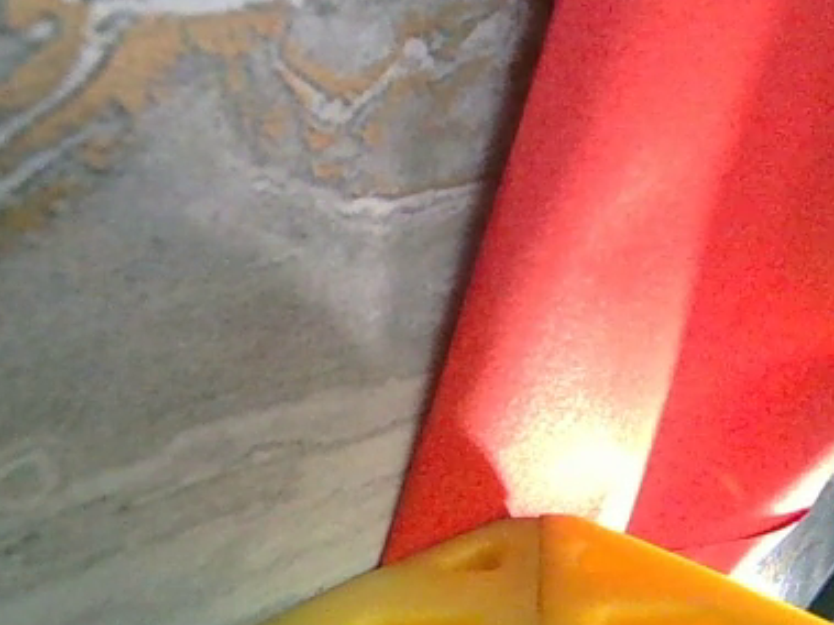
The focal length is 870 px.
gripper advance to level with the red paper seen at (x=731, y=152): 15 millimeters.
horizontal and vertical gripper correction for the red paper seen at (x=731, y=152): Right by 20 millimeters / up by 42 millimeters.
